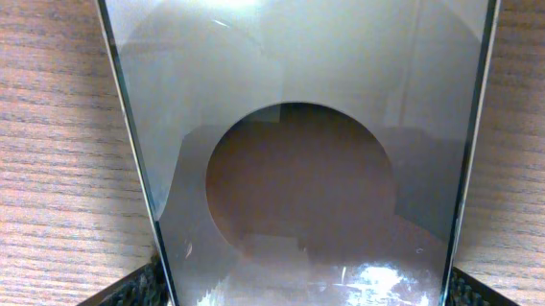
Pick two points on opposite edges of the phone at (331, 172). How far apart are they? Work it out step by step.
Actual size ≈ 8.1 cm
Edge pixels: (139, 172), (468, 172)
Size in the image = 468 - 139 = 329 px
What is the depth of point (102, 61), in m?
0.07
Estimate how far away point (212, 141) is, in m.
0.07
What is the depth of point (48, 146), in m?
0.08
